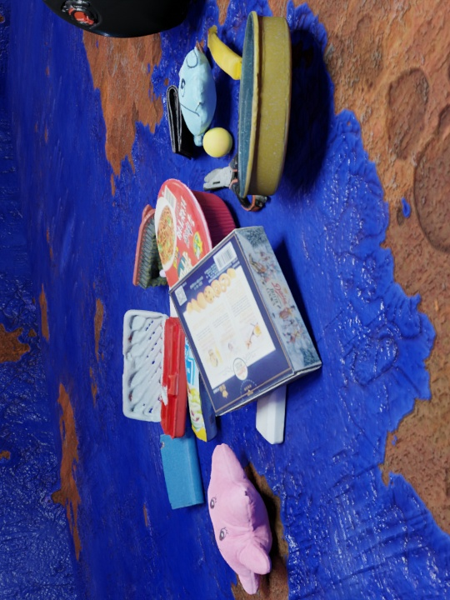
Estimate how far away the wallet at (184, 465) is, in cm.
132.8
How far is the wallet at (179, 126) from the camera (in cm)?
113.6
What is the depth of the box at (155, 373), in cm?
129.3
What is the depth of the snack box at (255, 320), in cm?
93.4
